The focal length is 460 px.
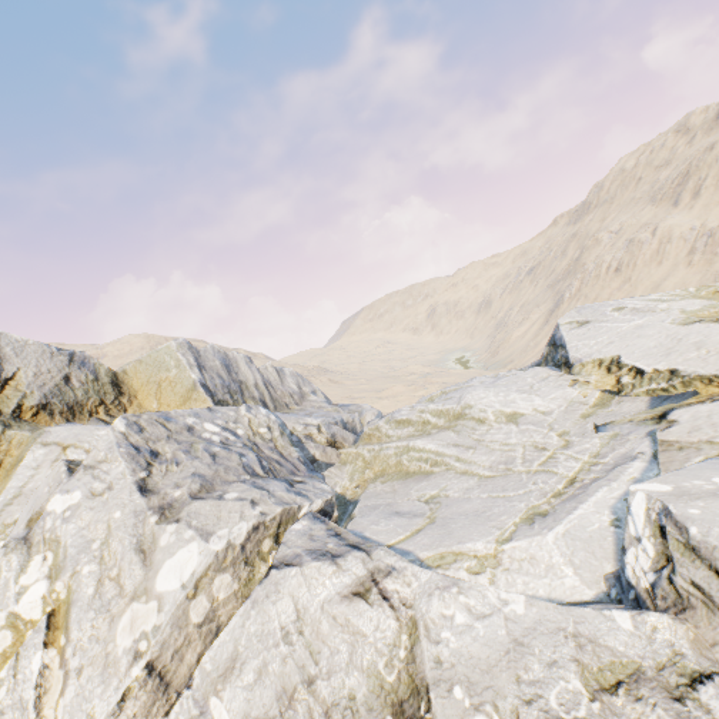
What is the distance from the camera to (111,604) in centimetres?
656

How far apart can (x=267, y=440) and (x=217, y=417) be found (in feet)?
5.44

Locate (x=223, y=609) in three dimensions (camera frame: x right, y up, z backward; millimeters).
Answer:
(-2159, -3968, -7168)

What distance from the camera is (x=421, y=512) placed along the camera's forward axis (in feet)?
32.8

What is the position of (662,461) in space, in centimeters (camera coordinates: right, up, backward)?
(548, -186, -842)

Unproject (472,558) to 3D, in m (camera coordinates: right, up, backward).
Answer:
(1.89, -3.35, -7.71)

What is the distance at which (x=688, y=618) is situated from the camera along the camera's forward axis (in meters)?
4.71

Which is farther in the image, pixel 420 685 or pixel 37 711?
pixel 37 711

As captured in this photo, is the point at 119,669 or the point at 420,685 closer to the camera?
the point at 420,685

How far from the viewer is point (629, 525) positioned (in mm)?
5498

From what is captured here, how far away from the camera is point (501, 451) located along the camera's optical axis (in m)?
11.0

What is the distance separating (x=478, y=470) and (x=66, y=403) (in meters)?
14.6

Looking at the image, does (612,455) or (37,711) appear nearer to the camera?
(37,711)

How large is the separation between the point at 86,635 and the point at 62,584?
1.25m

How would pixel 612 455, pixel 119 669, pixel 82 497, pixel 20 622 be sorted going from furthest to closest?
1. pixel 612 455
2. pixel 82 497
3. pixel 20 622
4. pixel 119 669

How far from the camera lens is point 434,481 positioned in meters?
11.2

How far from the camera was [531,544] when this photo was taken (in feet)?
24.4

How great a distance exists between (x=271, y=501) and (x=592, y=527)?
5.48 meters

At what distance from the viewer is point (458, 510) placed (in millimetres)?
9436

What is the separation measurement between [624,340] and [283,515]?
390 inches

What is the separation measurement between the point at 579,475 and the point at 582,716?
17.6 ft

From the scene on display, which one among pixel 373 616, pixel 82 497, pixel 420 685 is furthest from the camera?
pixel 82 497

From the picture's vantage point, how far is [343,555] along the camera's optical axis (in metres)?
5.88
